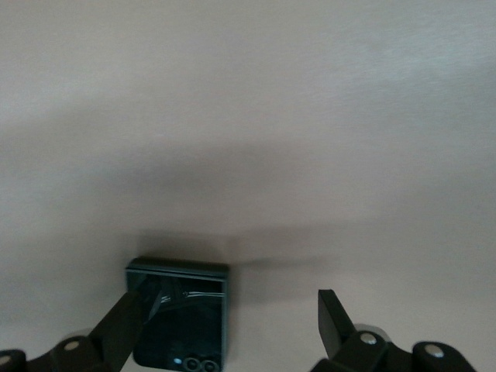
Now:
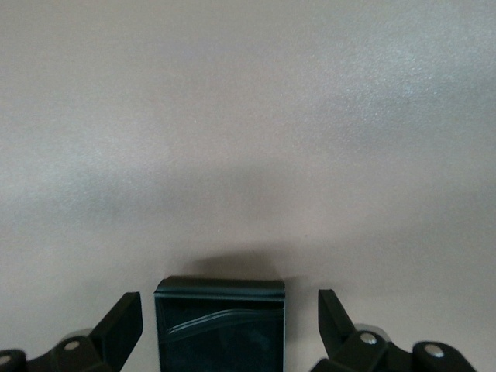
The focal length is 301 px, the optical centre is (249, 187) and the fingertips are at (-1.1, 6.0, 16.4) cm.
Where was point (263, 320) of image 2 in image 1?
[211, 295]
